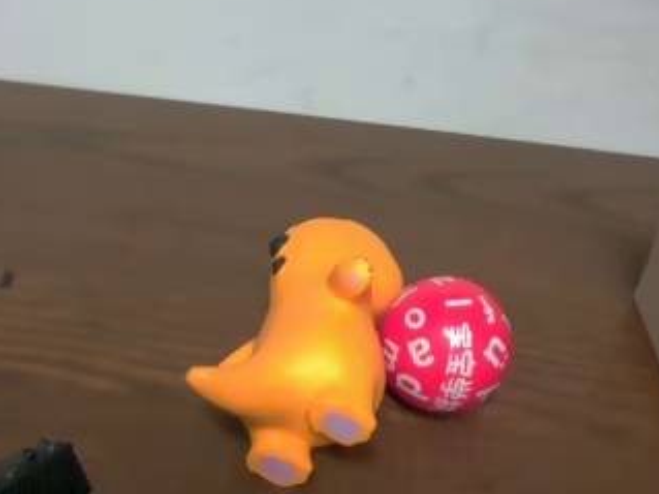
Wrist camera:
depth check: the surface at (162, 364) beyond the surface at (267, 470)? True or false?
true
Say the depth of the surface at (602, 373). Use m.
0.354
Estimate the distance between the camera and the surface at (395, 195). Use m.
0.503
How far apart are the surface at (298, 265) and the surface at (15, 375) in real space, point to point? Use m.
0.144
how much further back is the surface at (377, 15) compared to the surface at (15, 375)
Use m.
0.228
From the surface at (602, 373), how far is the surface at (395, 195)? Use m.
0.209
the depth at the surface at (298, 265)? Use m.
0.316
